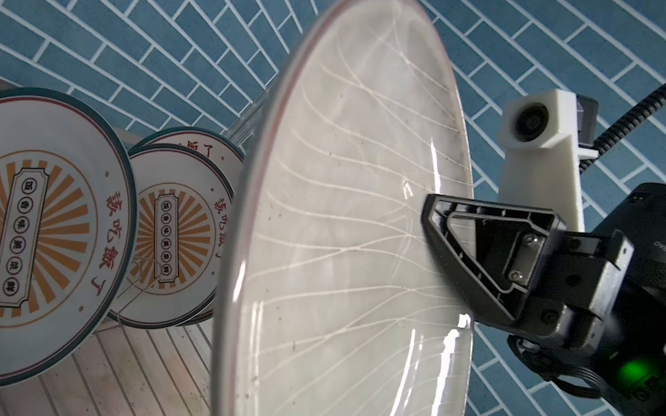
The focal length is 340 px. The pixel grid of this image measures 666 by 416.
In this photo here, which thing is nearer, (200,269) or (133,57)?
(200,269)

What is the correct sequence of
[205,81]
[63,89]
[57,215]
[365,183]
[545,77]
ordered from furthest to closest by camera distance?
[545,77] > [205,81] > [63,89] > [57,215] > [365,183]

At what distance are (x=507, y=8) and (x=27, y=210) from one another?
80.1cm

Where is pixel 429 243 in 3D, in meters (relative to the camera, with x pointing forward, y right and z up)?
(0.189, 0.047, -0.019)

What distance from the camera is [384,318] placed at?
15.4 centimetres

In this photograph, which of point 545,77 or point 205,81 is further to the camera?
point 545,77

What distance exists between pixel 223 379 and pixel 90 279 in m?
0.173

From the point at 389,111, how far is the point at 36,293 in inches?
8.71

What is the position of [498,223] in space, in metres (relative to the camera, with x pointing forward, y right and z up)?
(0.199, 0.082, -0.010)

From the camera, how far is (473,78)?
2.390 feet

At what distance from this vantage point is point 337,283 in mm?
118

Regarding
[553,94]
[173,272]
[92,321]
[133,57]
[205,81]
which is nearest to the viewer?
[92,321]

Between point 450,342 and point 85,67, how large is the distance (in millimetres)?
572

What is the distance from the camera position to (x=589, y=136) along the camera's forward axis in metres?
0.227

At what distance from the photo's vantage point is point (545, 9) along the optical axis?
718mm

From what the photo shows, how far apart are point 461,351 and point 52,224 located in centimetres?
27.1

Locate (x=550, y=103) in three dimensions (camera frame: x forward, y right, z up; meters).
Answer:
(0.231, 0.117, 0.052)

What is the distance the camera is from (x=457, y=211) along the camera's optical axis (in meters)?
0.182

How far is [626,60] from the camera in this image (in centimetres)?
67.7

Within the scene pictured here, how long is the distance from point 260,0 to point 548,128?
54.7cm

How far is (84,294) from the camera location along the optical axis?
0.571ft

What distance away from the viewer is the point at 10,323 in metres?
0.167

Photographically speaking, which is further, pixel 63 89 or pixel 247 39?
pixel 247 39
